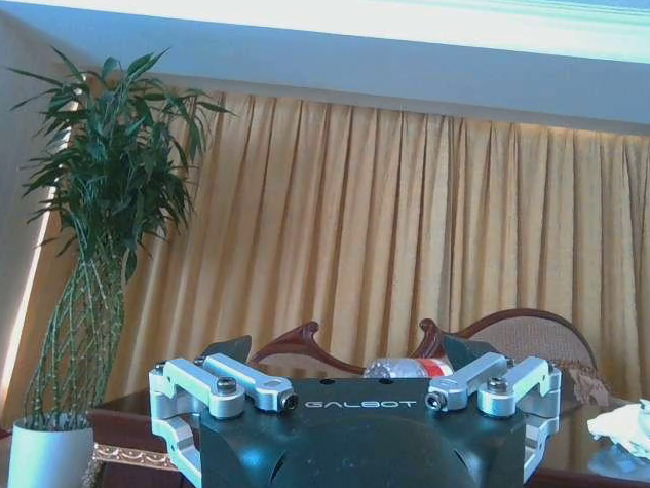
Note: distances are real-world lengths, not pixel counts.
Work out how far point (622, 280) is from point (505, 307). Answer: 76 centimeters.
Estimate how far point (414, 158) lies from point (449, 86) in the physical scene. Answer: 50 centimeters.
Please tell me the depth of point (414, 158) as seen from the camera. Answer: 262 centimeters.
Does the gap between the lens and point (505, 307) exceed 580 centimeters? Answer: No.
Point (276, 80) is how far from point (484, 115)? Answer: 135 centimeters.
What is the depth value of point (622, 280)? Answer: 247 centimeters.
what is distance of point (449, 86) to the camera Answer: 226 centimeters.
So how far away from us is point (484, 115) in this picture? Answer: 264 centimeters.
